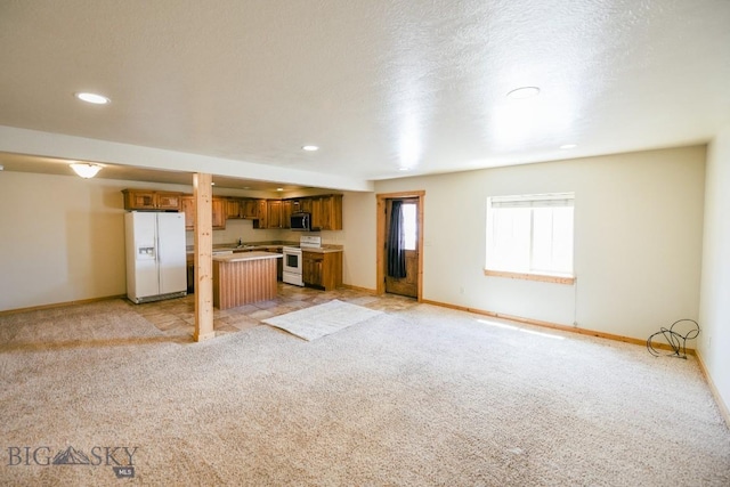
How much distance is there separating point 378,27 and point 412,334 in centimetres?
379

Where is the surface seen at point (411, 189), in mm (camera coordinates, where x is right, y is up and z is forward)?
(904, 1049, 6145)

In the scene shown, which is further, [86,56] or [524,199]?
[524,199]

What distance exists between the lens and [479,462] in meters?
2.03

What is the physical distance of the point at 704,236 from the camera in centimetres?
353

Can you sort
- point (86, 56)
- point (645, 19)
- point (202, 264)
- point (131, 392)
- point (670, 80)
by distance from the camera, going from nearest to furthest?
point (645, 19), point (86, 56), point (670, 80), point (131, 392), point (202, 264)

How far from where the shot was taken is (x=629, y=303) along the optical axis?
159 inches

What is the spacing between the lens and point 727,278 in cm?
263

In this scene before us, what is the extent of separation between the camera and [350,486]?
1.84 m

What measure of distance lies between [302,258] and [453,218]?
12.6 ft

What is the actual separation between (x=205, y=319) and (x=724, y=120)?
577 centimetres

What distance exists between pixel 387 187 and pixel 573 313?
3890 mm

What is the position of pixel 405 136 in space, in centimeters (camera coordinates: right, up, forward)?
(41, 108, 316)

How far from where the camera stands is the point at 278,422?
2449mm

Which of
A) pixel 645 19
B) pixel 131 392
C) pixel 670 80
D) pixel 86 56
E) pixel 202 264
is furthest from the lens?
pixel 202 264

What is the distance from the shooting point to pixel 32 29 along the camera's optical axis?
1394 millimetres

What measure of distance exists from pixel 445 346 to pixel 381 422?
1763 millimetres

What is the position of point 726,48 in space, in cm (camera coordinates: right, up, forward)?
(179, 97, 156)

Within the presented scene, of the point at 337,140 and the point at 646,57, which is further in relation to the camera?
the point at 337,140

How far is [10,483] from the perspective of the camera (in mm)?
1841

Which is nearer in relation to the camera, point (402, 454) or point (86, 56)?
point (86, 56)

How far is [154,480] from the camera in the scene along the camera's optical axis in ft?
6.15

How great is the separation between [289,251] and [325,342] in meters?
4.22
